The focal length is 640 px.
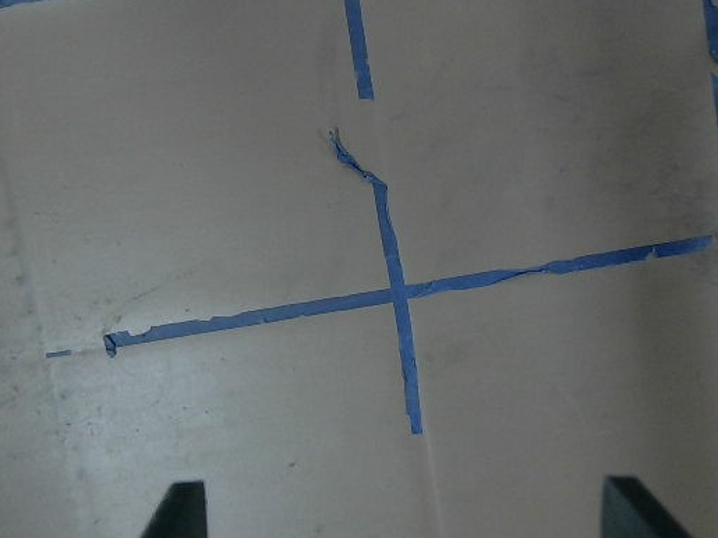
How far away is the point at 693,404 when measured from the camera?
0.46m

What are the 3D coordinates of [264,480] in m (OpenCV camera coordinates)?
(-0.068, 0.151, 0.465)

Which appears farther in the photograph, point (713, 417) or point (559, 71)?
point (713, 417)

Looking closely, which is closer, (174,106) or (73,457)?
(174,106)

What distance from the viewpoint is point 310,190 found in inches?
17.34

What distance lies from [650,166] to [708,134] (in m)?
0.04

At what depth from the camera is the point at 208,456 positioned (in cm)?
46.2

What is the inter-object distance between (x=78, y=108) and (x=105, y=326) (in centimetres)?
15.1

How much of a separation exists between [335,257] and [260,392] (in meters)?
0.11

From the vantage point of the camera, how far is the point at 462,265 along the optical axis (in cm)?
44.8

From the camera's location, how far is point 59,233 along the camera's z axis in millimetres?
442

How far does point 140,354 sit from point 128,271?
0.195ft

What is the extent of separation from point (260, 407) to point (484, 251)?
0.631ft

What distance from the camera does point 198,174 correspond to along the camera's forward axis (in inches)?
17.25

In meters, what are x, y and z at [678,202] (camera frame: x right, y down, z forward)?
(0.220, -0.046, 0.445)

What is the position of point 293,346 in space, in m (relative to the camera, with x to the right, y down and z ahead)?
(-0.046, 0.054, 0.453)

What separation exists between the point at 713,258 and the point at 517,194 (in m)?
0.14

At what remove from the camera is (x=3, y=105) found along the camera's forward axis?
1.414ft

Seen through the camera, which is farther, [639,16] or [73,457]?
[73,457]

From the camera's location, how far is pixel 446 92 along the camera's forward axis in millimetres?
434

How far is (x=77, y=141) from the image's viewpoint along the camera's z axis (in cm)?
43.4
